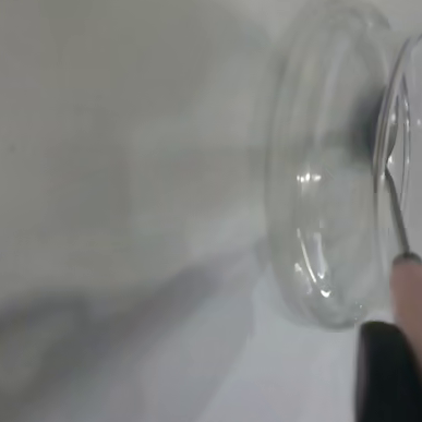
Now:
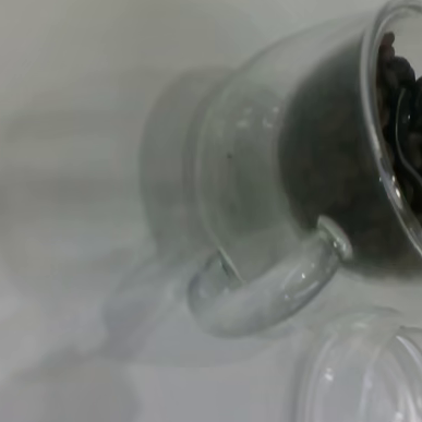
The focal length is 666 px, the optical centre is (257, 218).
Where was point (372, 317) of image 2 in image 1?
[369, 45]
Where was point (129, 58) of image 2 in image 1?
out of view
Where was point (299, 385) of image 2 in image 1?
[292, 48]
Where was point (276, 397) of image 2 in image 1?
[267, 38]
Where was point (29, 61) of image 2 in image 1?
out of view
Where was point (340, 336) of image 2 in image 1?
[340, 34]
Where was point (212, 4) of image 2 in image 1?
out of view
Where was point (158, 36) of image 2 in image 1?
out of view
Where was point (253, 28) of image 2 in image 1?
out of view
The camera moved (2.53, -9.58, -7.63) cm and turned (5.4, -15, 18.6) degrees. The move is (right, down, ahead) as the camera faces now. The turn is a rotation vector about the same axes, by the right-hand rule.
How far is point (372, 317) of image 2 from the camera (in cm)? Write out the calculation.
In image 1: (369, 45)
Lens distortion: small
Without the rotation = (369, 45) rotated by (-5.4, 15, -18.6) degrees = (497, 43)
Disparity in y = 43 - 317 = -274 px
Pixels from centre = 43 - 218 = -175 px
Depth = (focal length × move down - pixels from centre × move ahead) / disparity = (666 × (-9.58) - (-175) × (-7.63)) / (-274) = (-6380.28 - 1335.25) / (-274) = -7715.53 / (-274) = 28.2 cm
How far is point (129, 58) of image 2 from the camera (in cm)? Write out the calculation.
In image 1: out of view, so can't triangulate
Depth by eye ≈ 22.1 cm
